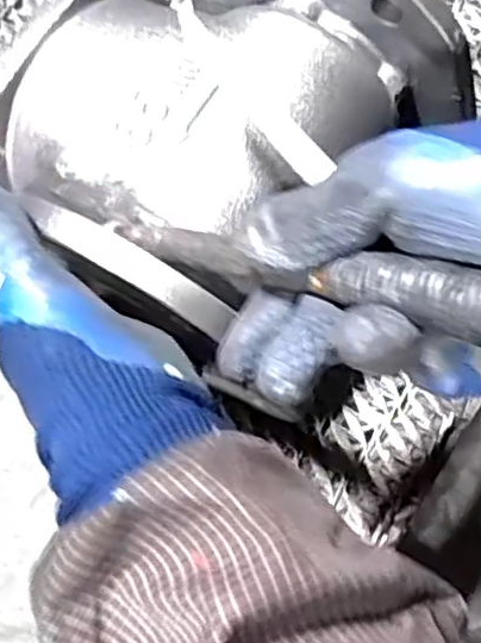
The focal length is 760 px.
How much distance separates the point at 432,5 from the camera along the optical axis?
0.342 meters

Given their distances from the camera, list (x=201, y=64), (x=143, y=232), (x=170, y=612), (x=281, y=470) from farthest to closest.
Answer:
(x=201, y=64)
(x=143, y=232)
(x=281, y=470)
(x=170, y=612)

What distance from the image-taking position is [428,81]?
38.6cm

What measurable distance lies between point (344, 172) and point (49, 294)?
11.0 centimetres

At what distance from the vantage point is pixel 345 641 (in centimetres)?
21.3

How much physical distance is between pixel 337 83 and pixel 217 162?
73 millimetres

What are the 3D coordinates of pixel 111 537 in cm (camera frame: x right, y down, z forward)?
(-3.5, 5.9, 21.2)

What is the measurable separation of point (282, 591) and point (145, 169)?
0.216 metres

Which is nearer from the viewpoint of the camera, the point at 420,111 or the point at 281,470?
the point at 281,470

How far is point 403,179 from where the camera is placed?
216 millimetres

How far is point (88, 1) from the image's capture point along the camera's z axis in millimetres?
389

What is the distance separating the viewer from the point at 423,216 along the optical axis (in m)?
0.215

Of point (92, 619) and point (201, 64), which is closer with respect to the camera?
point (92, 619)

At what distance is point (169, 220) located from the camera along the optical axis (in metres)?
0.342

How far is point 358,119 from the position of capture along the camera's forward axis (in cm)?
36.3

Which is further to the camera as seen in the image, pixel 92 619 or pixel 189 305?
pixel 189 305

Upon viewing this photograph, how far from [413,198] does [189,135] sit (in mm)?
162

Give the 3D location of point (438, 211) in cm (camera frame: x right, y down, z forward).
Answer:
(5.7, -3.2, 21.3)

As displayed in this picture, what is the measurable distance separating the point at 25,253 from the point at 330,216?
0.367ft

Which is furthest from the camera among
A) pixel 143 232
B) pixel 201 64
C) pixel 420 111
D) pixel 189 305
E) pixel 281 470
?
pixel 420 111

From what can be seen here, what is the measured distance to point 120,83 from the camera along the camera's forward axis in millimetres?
370

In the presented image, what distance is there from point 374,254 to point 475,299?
0.138ft

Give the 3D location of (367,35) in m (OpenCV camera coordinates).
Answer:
(0.065, -0.147, 0.382)
